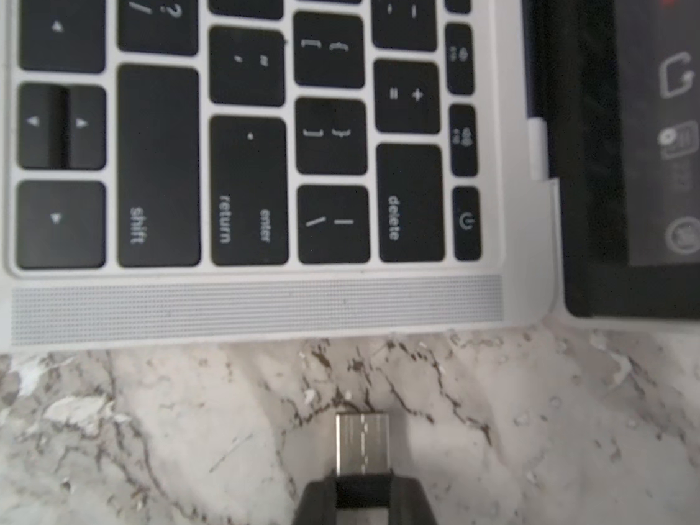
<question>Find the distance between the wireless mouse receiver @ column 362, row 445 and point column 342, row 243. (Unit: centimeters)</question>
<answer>around 4.5 cm</answer>
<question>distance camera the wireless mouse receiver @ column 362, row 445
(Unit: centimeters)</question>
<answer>around 9.8 cm</answer>
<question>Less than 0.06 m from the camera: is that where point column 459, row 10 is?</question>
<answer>no</answer>
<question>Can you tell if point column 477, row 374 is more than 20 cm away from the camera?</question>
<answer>no</answer>
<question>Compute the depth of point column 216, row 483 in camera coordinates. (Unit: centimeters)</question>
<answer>around 9.4 cm</answer>
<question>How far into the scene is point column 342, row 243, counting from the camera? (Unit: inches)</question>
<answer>around 3.7 in</answer>
